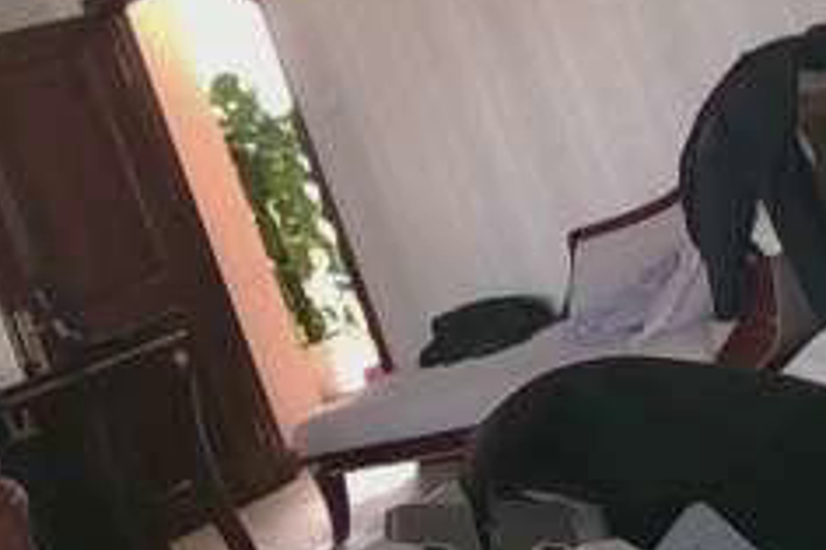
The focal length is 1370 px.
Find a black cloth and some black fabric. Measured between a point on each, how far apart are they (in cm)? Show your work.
Black cloth: at (743, 162), depth ≈ 297.0 cm
Black fabric: at (484, 324), depth ≈ 435.6 cm
Gap in the image plane ≈ 66.8 cm
Depth gap = 435.6 - 297.0 = 138.6 cm
Straight-line distance = sqrt(gap in the image plane^2 + depth gap^2) = sqrt(66.8^2 + 138.6^2) = 153.9 cm
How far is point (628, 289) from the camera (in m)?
3.878
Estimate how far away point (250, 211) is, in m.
5.339
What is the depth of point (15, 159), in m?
5.156
